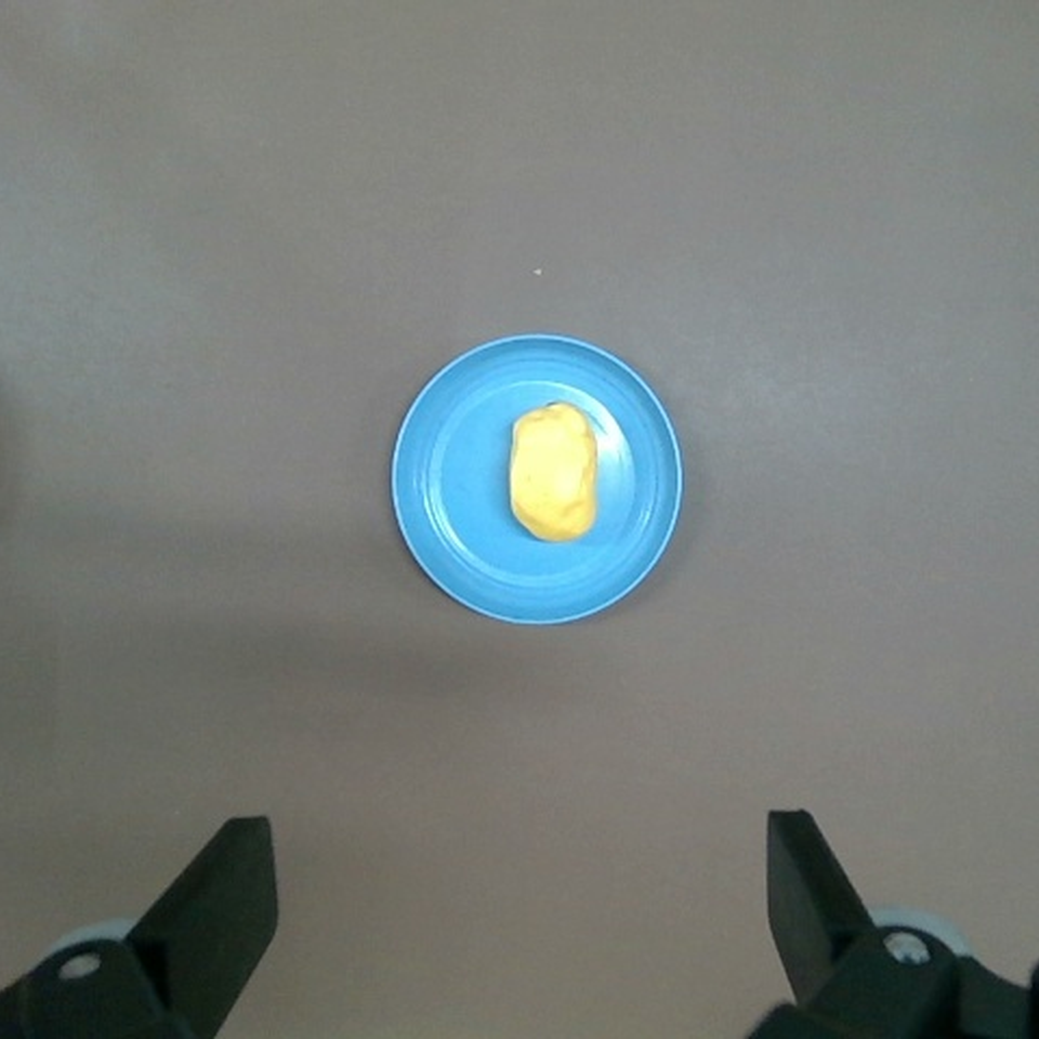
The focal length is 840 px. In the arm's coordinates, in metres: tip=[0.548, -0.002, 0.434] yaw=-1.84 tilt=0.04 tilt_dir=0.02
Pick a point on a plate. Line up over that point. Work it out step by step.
Plate: at (457, 524)
Going straight down, the gripper lands at: (563, 562)
Error right in the picture ≈ -0.073 m
Error up in the picture ≈ 0.028 m
Picture right, in the arm's axes = (cos(yaw), sin(yaw)) = (cos(-1.84), sin(-1.84)) = (-0.266, -0.964)
Picture up, in the arm's axes = (-sin(yaw), cos(yaw)) = (0.964, -0.266)
Move = error right * picture right + error up * picture up = -0.073 * (-0.266, -0.964) + 0.028 * (0.964, -0.266) = (0.046, 0.063) m
New position = tip + move = (0.548, -0.002) + (0.046, 0.063) = (0.594, 0.061) m
Length of the move = sqrt(0.046^2 + 0.063^2) = 0.078 m
Lined up to begin with (within 0.02 m)? 0.078 >= 0.02, so no
